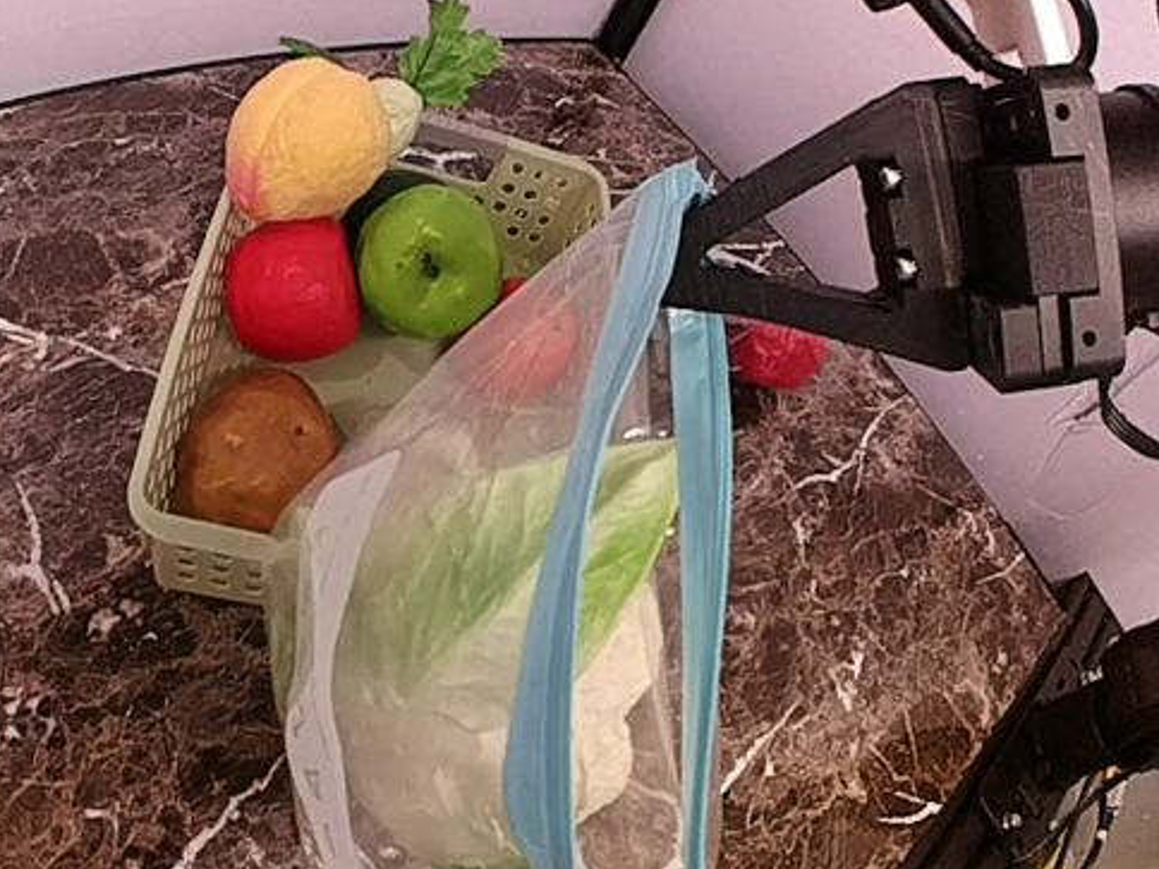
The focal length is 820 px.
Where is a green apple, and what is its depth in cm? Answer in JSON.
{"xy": [427, 250], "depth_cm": 37.0}
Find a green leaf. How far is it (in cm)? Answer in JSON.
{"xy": [444, 65], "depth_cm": 39.8}
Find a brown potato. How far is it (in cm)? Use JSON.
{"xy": [257, 444], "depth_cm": 32.5}
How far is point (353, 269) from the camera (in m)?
0.38
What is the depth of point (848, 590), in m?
0.51
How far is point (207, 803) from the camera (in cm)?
29.8
